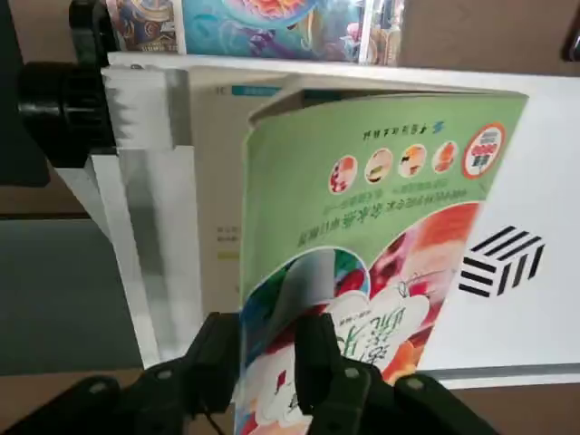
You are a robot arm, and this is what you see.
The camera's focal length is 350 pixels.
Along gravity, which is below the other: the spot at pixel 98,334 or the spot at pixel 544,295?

the spot at pixel 98,334

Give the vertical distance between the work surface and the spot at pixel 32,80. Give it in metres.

about 0.13 m

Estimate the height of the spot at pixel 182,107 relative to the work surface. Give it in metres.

about 0.12 m

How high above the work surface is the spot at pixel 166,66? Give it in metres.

about 0.12 m

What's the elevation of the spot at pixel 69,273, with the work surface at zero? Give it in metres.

about 0.00 m

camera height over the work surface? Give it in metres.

about 0.30 m

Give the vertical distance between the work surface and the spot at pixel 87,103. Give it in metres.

about 0.13 m

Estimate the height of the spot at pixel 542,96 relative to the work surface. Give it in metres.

about 0.11 m

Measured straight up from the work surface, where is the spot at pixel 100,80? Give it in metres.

about 0.12 m

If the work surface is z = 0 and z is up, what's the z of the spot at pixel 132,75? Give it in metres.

about 0.12 m

